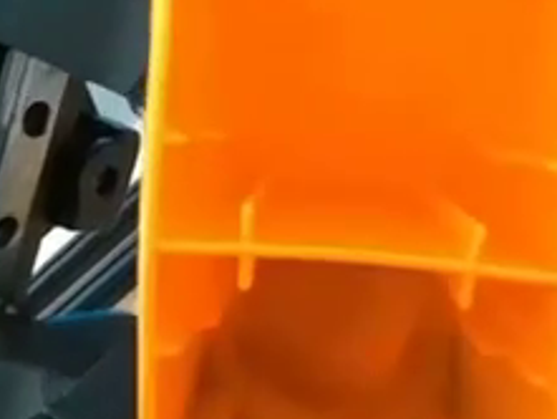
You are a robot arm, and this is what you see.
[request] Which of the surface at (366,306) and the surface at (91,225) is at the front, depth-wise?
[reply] the surface at (366,306)
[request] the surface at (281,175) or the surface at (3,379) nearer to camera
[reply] the surface at (281,175)
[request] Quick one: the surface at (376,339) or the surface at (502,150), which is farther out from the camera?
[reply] the surface at (376,339)
